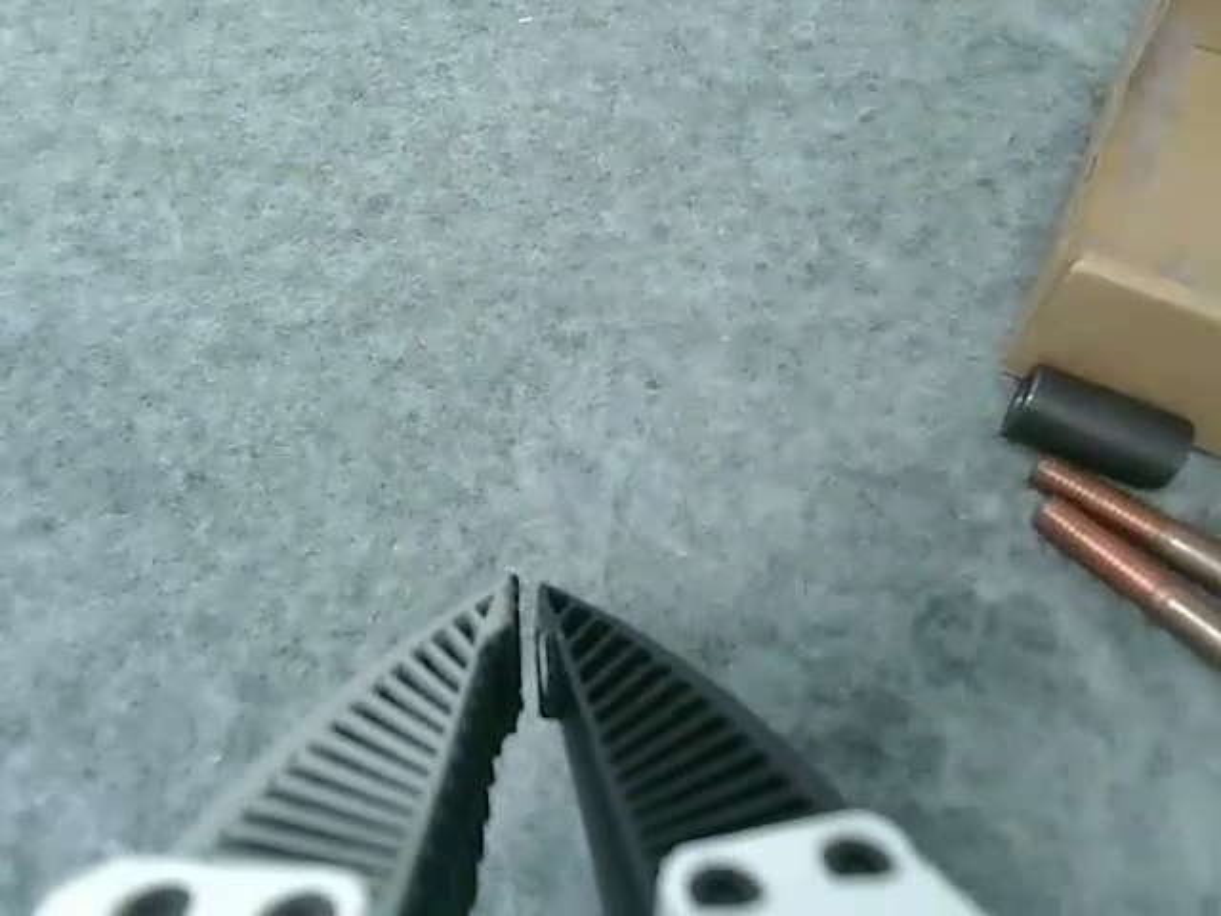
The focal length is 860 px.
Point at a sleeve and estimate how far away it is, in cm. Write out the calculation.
Location: (1097, 426)
Edges: (1086, 465), (1113, 392)
Apparent size = sqrt((1113 - 1086)**2 + (465 - 392)**2) = 78 px
Physical size ~ 1.7 cm
Distance = focal length * physical size / apparent size = 860 * 1.7 / 78 = 18.7 cm
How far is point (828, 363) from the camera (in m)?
0.214
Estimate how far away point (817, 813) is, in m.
0.082
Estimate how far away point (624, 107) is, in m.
0.270
